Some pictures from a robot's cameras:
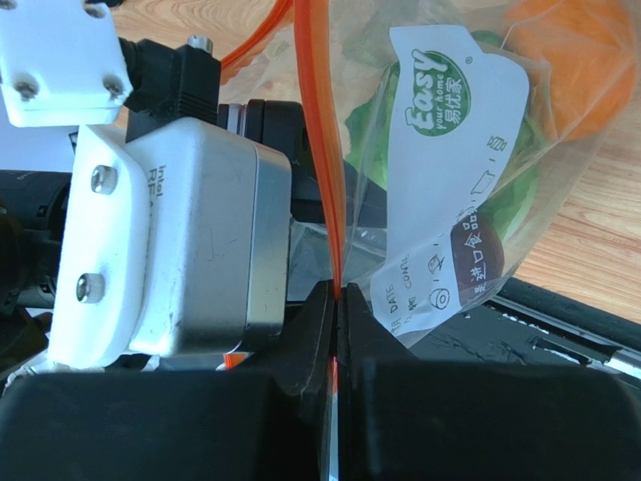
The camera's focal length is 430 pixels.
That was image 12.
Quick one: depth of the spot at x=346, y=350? 8.6 centimeters
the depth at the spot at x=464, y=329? 42.0 centimeters
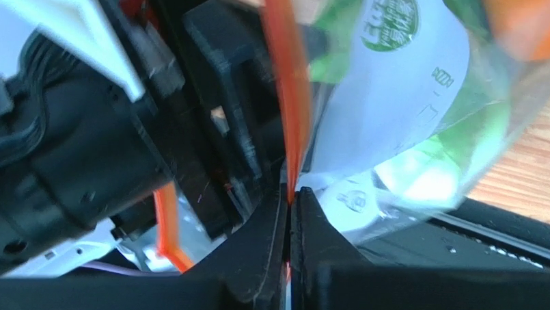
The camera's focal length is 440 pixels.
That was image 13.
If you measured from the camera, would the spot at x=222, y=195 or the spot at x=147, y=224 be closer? the spot at x=222, y=195
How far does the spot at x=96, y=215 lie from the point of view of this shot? 14.6 centimeters
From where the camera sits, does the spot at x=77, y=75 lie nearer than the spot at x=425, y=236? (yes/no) yes
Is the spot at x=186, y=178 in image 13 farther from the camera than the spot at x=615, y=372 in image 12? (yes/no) no
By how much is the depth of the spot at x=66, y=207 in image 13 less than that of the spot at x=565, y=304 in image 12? 21.9 centimeters
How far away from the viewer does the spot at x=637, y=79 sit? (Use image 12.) 25.6 centimeters
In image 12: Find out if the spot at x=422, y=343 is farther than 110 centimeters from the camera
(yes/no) no
